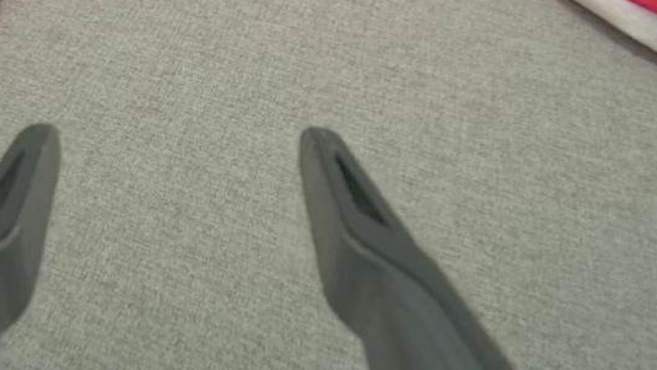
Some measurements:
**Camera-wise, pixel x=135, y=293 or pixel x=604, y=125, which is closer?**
pixel x=135, y=293

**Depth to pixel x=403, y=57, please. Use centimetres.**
roughly 25 cm

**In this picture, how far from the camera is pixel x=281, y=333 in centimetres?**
roughly 18 cm

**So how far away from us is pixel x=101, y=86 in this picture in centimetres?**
roughly 21 cm

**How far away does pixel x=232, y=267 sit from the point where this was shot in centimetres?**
roughly 19 cm

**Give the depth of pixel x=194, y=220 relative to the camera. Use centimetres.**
roughly 19 cm

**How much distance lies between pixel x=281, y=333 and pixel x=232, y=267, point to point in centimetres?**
roughly 2 cm

